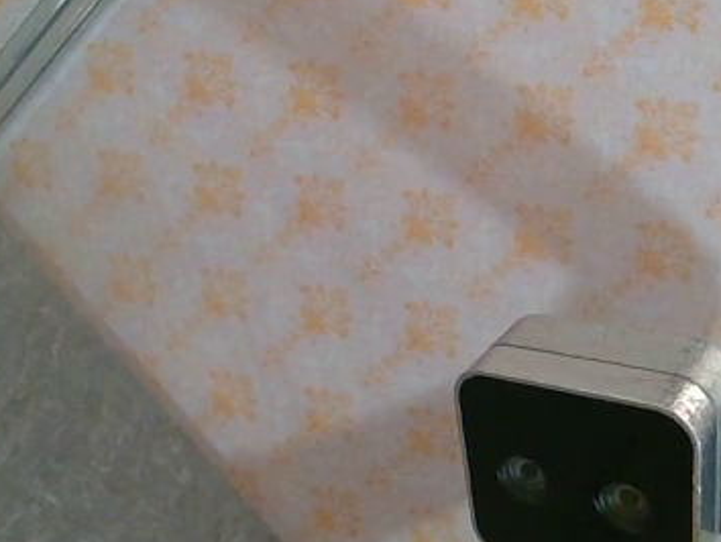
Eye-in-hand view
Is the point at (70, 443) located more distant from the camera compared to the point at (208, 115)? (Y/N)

N

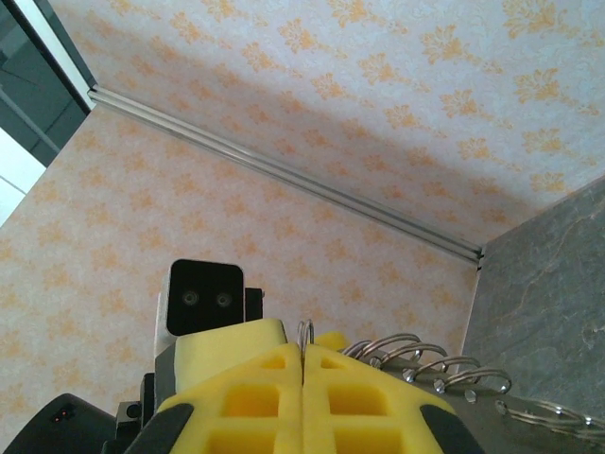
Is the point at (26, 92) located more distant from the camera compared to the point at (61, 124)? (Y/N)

N

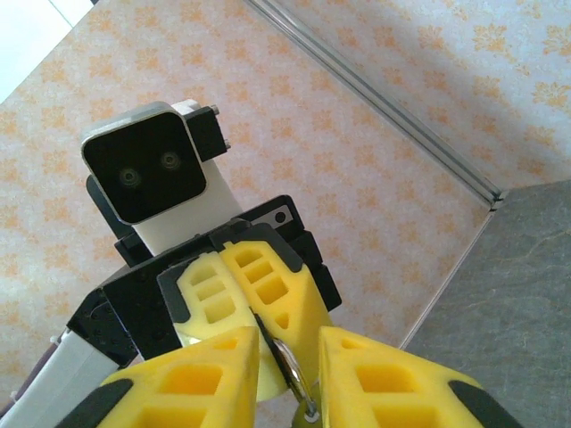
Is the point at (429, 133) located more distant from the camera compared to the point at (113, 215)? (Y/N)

Y

